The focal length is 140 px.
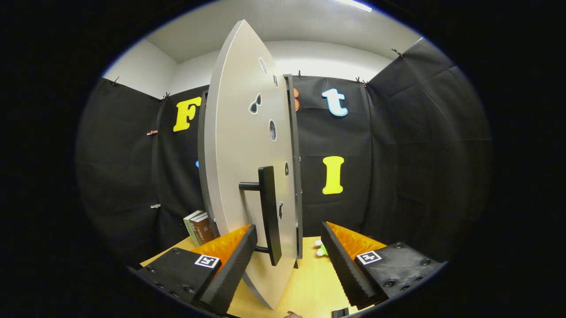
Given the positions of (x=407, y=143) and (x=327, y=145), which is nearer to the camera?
(x=407, y=143)

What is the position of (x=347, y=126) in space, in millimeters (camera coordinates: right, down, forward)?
(449, -327, 968)

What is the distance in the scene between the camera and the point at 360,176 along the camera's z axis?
0.995 metres

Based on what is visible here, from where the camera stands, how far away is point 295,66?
933 mm

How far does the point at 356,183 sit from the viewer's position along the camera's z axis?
3.272 feet

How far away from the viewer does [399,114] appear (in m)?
0.677

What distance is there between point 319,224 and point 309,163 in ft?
1.787

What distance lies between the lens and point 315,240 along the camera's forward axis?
2.384 ft

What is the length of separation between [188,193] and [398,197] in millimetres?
1453

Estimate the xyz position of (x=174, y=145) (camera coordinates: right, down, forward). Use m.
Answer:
(-0.836, -0.165, 0.835)

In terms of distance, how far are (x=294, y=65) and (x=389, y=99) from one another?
0.803m

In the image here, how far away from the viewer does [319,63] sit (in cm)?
93.9

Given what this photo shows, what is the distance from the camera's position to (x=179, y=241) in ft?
2.611

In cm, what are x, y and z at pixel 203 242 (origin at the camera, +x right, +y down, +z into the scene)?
(-42.9, 45.9, 55.3)

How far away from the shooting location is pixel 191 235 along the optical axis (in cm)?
56.4

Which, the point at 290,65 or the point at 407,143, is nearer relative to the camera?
the point at 407,143

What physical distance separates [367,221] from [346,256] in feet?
3.945

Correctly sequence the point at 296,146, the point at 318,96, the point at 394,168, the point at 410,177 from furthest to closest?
1. the point at 318,96
2. the point at 394,168
3. the point at 410,177
4. the point at 296,146

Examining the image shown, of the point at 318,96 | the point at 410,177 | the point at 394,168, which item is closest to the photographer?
the point at 410,177

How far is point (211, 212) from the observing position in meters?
0.473

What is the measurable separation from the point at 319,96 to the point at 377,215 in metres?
1.151

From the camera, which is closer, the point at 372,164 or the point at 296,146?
the point at 296,146

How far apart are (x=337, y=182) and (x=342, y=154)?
0.231 meters
